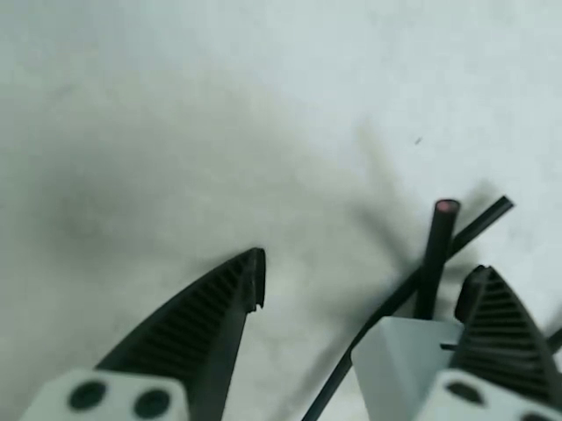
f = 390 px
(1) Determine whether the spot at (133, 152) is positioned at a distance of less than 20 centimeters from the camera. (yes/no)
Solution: Yes.
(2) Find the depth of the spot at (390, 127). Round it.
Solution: Measured from the camera, the spot at (390, 127) is 11 centimeters away.
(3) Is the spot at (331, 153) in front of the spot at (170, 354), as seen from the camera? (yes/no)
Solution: No.
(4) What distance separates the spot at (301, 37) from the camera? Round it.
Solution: Along the camera's viewing axis, the spot at (301, 37) is 10 centimeters out.
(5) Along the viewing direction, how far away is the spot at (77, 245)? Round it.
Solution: The camera sees the spot at (77, 245) at a depth of 13 centimeters.
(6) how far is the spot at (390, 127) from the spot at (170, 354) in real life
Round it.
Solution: The spot at (390, 127) lies at a distance from the spot at (170, 354) of about 8 centimeters.
